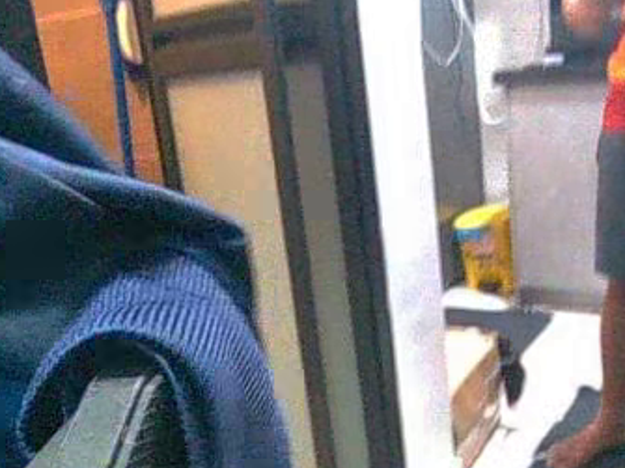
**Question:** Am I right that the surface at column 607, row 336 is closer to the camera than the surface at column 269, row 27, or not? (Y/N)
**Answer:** N

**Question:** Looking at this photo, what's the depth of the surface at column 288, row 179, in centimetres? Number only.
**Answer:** 93.6

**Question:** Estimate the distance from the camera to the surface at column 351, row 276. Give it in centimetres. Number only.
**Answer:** 105.6

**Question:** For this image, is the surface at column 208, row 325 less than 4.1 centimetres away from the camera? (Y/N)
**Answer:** N

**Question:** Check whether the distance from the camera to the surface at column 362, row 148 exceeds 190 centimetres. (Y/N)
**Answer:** N

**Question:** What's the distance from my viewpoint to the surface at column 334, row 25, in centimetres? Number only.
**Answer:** 100.8

